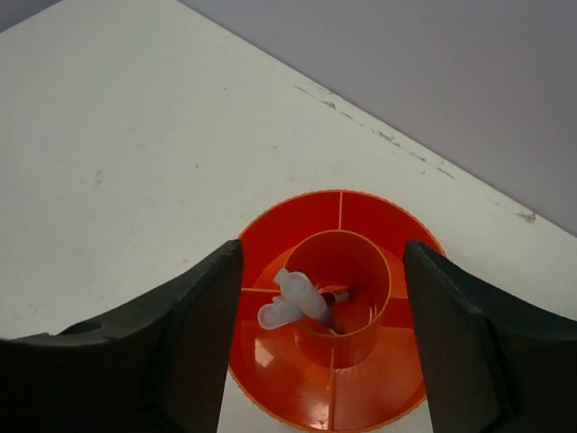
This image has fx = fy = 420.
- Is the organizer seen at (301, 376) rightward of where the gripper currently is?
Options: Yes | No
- No
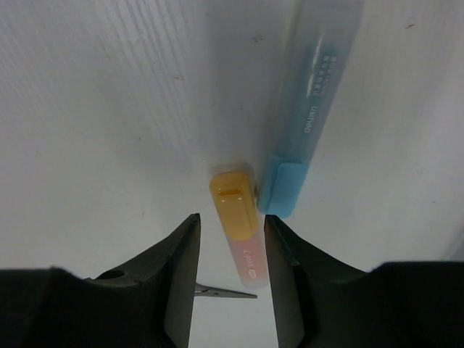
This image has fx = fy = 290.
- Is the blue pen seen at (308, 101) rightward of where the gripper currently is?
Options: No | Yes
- Yes
